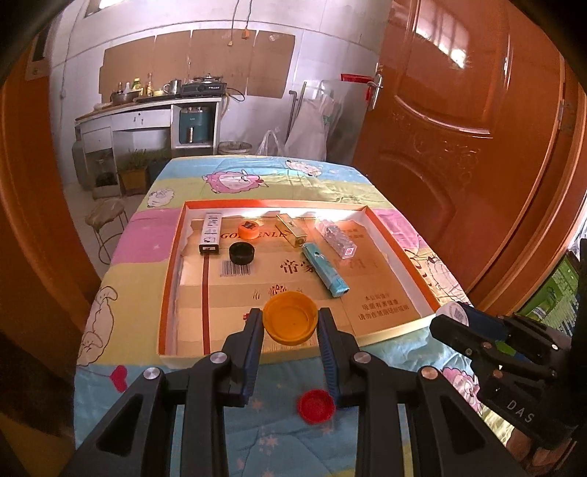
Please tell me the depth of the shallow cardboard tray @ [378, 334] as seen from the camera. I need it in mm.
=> 195
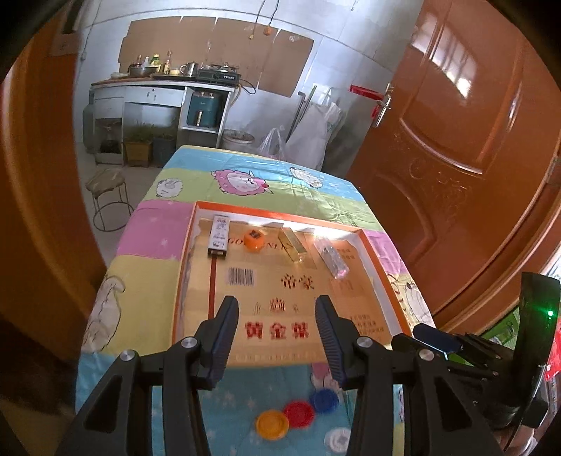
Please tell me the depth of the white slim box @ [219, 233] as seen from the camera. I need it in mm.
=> 292
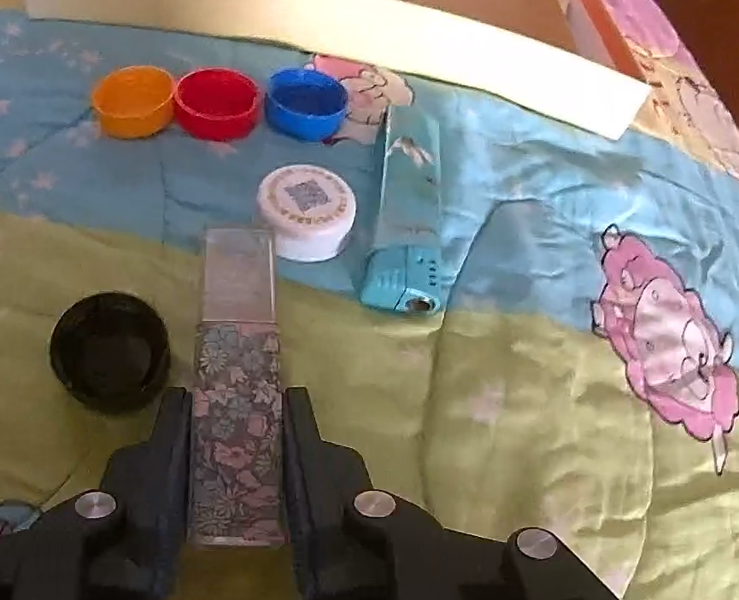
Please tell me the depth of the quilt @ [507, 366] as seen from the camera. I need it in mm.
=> 149
